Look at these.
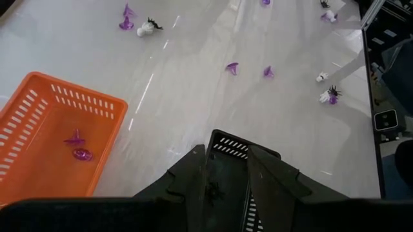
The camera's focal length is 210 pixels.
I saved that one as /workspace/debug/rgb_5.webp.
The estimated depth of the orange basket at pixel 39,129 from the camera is 26.6 cm.
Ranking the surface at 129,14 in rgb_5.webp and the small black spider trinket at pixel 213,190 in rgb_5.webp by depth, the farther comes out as the surface at 129,14 in rgb_5.webp.
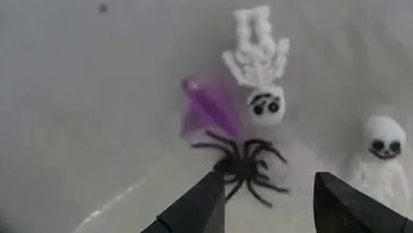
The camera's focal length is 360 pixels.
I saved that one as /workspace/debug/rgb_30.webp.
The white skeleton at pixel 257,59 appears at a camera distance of 11.0 cm.
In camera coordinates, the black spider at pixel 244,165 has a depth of 12.7 cm.
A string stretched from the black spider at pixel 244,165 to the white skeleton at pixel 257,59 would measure 3.8 cm.
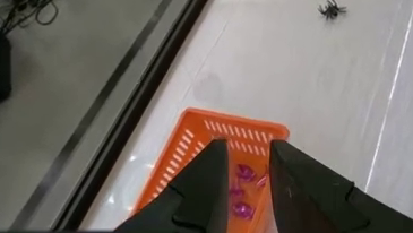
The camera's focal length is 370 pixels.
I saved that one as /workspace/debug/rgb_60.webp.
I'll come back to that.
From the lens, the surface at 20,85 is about 227.3 cm away.
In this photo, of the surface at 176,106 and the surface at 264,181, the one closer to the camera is the surface at 264,181.
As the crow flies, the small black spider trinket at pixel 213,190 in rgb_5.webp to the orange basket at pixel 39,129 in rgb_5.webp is 24.9 cm.
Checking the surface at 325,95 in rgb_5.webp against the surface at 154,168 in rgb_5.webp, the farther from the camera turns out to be the surface at 325,95 in rgb_5.webp.
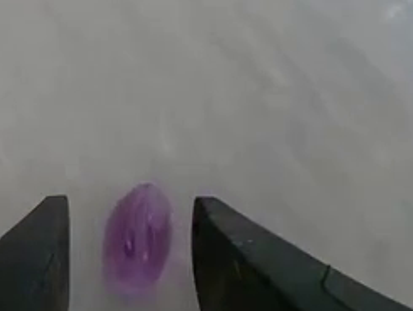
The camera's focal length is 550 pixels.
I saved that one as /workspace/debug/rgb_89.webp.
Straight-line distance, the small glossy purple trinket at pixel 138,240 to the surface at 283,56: 5.5 cm.
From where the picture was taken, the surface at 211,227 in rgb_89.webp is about 9.6 cm away.
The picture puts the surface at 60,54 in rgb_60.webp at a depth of 228.8 cm.
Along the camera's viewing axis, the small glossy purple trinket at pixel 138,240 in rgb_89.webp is 12.9 cm out.
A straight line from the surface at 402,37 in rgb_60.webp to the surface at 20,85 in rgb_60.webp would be 233.3 cm long.
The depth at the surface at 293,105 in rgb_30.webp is 11.6 cm.
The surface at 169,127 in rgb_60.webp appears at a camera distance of 44.7 cm.
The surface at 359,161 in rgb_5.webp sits 43.6 cm from the camera.
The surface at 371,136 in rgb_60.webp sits 34.1 cm from the camera.
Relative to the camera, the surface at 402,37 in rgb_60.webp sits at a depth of 38.2 cm.
